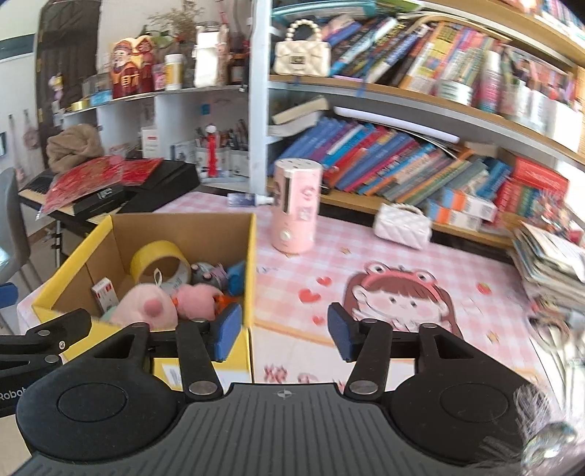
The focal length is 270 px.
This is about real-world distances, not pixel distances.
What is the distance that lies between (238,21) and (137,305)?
892 mm

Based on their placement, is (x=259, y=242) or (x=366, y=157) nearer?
(x=259, y=242)

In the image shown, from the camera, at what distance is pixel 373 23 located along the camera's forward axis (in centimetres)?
45.9

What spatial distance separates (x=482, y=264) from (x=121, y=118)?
1.441 m

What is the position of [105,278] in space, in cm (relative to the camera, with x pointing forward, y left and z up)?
(33.1, 25.3, -5.1)

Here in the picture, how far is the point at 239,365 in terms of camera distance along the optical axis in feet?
0.766

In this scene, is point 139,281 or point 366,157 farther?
point 366,157

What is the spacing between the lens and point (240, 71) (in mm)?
659

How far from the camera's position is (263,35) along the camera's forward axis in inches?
19.85

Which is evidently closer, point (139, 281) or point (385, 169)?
point (139, 281)

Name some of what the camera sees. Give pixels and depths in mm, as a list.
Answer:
- white quilted purse (402, 225): 534 mm
- cartoon girl mat (399, 296): 421 mm
- pink cylinder appliance (296, 205): 464 mm
- small bottle (249, 199): 680 mm

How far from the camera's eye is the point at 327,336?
1.143 ft

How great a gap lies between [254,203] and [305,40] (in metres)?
0.431

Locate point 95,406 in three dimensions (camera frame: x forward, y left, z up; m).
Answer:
(0.042, 0.041, -0.036)

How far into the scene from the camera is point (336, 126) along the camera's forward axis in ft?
2.104

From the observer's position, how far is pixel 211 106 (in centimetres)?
95.7

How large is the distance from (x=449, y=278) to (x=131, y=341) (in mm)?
544

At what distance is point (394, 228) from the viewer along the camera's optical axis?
1.776 feet
